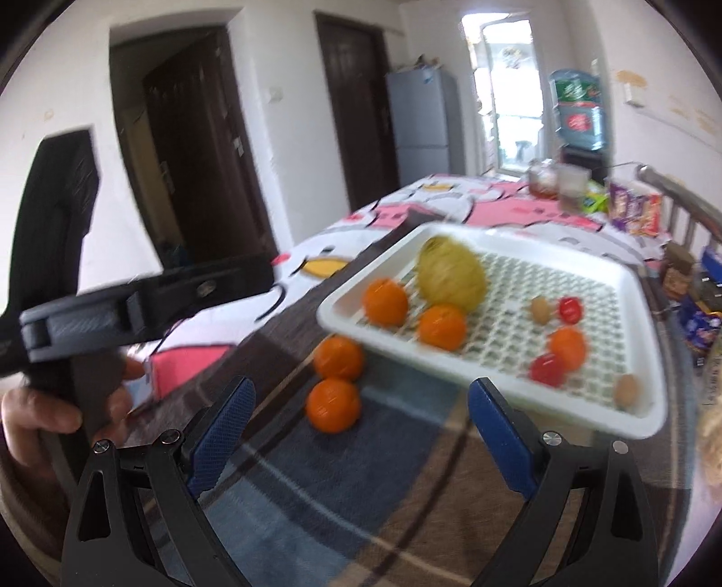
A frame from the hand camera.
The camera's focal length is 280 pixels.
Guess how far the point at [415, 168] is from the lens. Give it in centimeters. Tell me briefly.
Along the camera's viewing axis, the point at [415, 168] is 230.8 cm out.
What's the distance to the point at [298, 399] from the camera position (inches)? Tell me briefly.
The distance from the camera to the point at [298, 399] is 8.5 in.
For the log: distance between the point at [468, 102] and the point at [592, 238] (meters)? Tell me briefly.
Measured in 3D, the distance from the point at [468, 102] to the point at [592, 238] is 2.661 m.
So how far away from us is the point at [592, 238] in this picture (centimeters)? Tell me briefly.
The range from the camera to the point at [592, 238] is 37.7 cm.
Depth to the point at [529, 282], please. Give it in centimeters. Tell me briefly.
The camera is separated from the point at [529, 282] by 28.0 cm.
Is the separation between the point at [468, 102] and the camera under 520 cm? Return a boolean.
true
